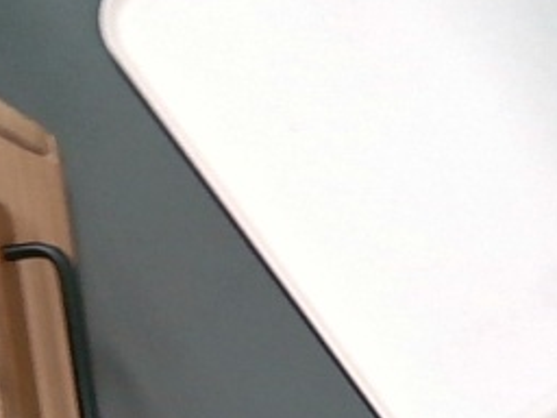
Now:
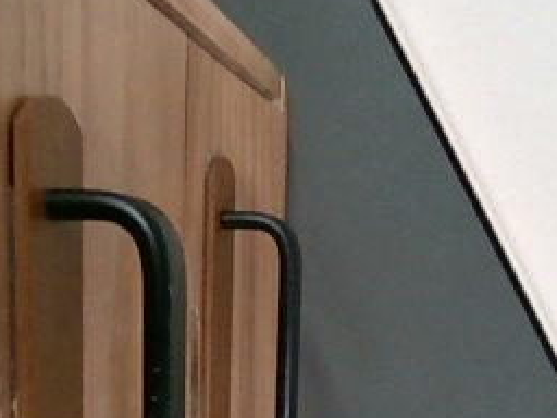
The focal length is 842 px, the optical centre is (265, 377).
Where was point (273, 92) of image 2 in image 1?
[42, 148]
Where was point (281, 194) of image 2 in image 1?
[65, 233]
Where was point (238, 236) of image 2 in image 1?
[23, 266]
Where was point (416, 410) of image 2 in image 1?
[215, 397]
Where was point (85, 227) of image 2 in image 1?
out of view
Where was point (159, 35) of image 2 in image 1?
out of view
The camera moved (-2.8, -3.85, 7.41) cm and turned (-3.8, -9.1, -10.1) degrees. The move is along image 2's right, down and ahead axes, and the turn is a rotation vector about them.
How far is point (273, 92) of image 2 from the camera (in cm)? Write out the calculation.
In image 1: (42, 148)
Lens distortion: small
With the camera's turn undone = (42, 148) rotated by (3.8, 9.1, 10.1) degrees = (224, 70)
Parallax in x = 224 - 273 = -49 px
Pixels from centre = 224 - 265 = -41 px
Depth = (focal length * move right - pixels from centre * move ahead) / parallax = (842 * (-2.8) - (-41) * 7.41) / (-49) = (-2357.6 - (-303.81)) / (-49) = -2053.79 / (-49) = 41.9 cm
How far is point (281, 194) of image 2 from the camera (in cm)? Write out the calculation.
In image 1: (65, 233)
Lens distortion: small
With the camera's turn undone = (65, 233) rotated by (3.8, 9.1, 10.1) degrees = (233, 158)
Parallax in x = 233 - 281 = -48 px
Pixels from centre = 233 - 265 = -32 px
Depth = (focal length * move right - pixels from centre * move ahead) / parallax = (842 * (-2.8) - (-32) * 7.41) / (-48) = (-2357.6 - (-237.12)) / (-48) = -2120.48 / (-48) = 44.2 cm
